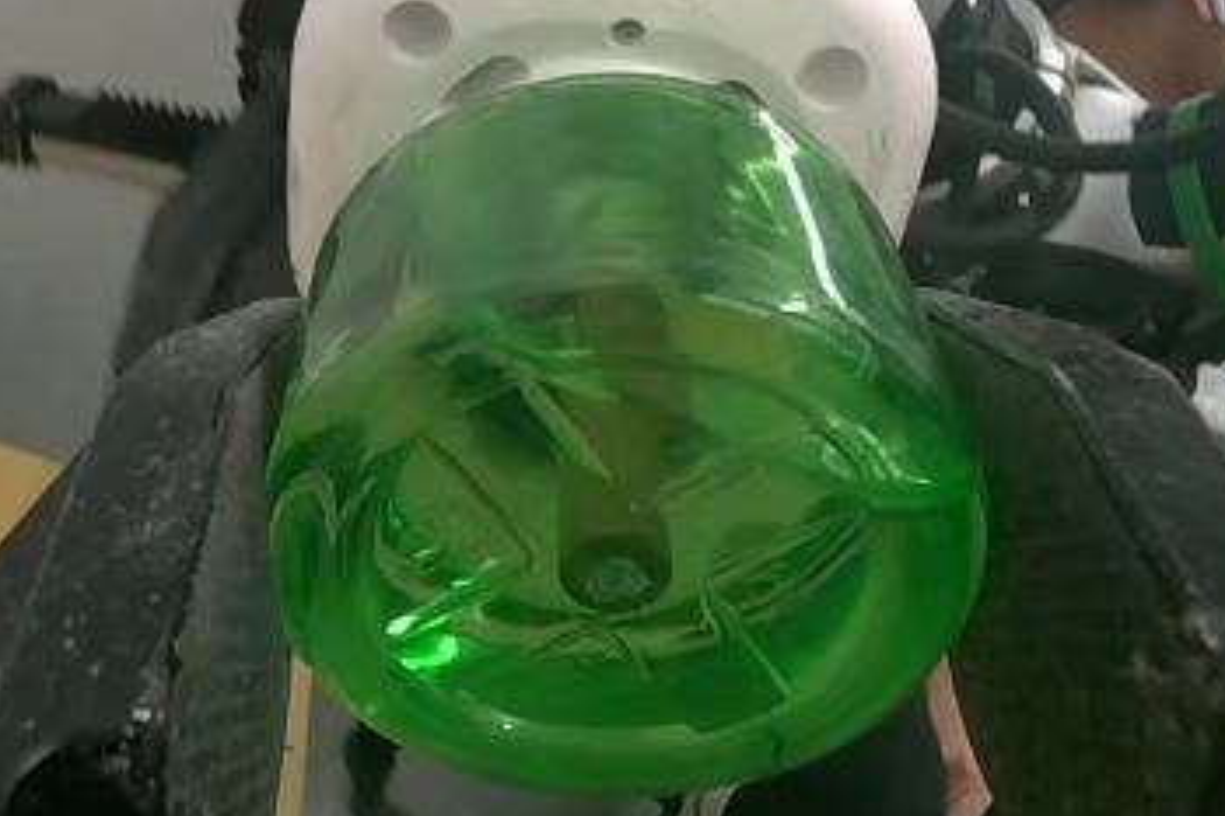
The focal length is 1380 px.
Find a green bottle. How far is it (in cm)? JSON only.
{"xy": [635, 520], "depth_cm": 8.3}
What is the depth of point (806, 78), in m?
0.115
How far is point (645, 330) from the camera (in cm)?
7.7
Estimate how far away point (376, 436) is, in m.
0.080
